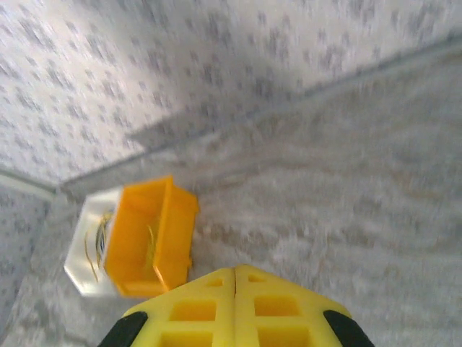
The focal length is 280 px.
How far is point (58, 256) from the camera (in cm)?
69.0
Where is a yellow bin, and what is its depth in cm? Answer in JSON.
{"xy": [146, 260], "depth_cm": 49.2}
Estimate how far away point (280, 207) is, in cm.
40.4
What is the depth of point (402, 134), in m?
0.349
